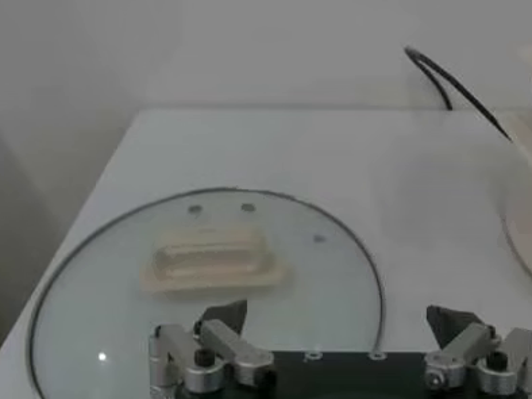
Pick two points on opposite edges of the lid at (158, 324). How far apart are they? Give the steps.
True size ≈ 28.3 cm
Edge pixels: (33, 385), (351, 232)
Size in pixels = √((351 − 33)² + (385 − 232)²) = 353 px
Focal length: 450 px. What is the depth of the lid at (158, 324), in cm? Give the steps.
Depth = focal length × true size ÷ size in pixels = 450 × 28.3 ÷ 353 = 36.1 cm
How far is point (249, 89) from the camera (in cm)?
62.8
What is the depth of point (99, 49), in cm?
58.4
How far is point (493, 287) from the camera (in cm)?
40.0
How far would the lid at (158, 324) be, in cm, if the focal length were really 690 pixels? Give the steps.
Depth = focal length × true size ÷ size in pixels = 690 × 28.3 ÷ 353 = 55.3 cm
